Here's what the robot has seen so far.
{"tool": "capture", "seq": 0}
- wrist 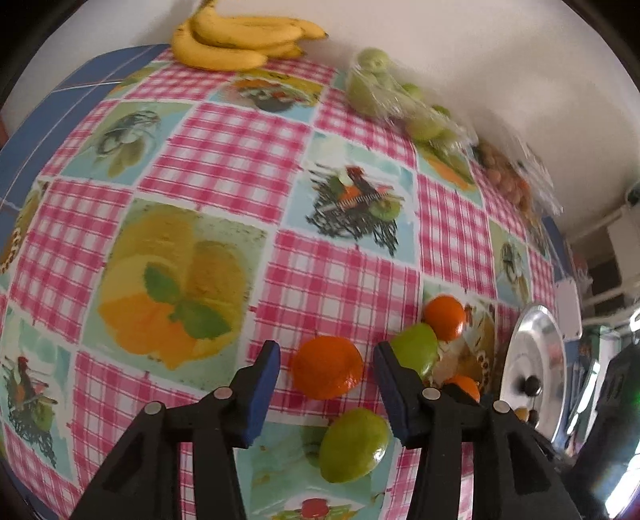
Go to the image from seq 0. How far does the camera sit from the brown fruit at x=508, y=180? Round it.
~31 centimetres

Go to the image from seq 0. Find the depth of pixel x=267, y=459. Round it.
~12 centimetres

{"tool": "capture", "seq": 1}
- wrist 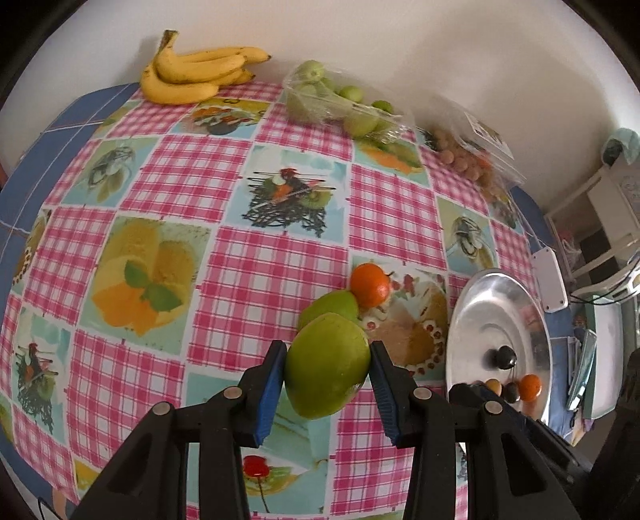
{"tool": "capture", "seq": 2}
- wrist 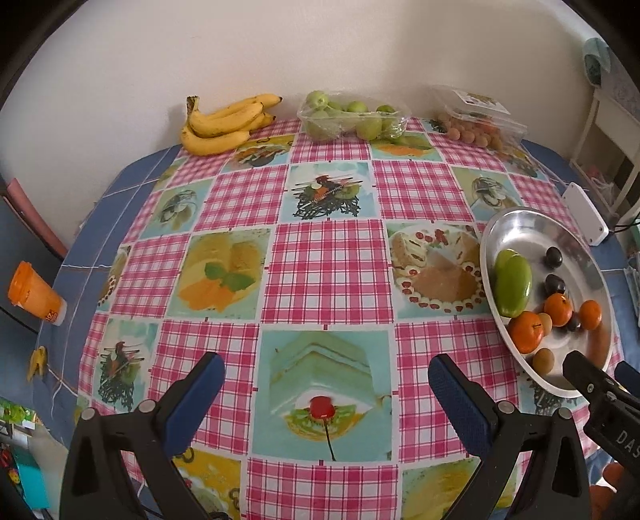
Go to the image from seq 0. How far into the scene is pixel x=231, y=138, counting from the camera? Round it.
~18 centimetres

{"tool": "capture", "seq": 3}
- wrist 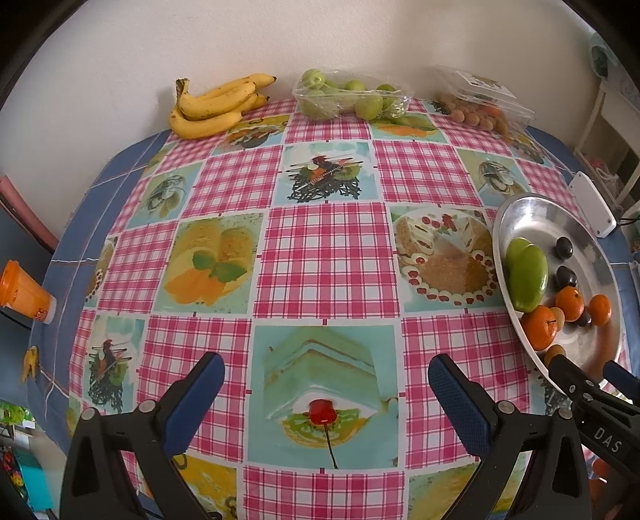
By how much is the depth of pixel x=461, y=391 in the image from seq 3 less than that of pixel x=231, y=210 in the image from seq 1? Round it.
14 centimetres

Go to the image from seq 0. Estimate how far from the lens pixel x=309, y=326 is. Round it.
~16 centimetres

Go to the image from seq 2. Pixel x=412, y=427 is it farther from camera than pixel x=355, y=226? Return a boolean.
false

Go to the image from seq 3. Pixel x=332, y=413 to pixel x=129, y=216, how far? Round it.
~39 centimetres

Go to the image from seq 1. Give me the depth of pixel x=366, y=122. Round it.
~27 centimetres

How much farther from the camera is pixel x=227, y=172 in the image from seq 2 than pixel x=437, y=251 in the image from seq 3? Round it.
14 centimetres

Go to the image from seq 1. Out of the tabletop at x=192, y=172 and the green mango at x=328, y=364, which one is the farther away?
the tabletop

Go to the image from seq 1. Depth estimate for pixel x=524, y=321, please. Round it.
~26 centimetres

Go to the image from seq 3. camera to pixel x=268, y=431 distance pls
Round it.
~16 centimetres

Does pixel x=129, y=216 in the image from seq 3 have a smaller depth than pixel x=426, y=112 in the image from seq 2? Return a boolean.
true

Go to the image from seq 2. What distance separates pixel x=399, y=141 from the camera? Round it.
~36 centimetres

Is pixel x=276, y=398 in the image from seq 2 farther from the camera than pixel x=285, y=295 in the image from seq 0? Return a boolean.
true

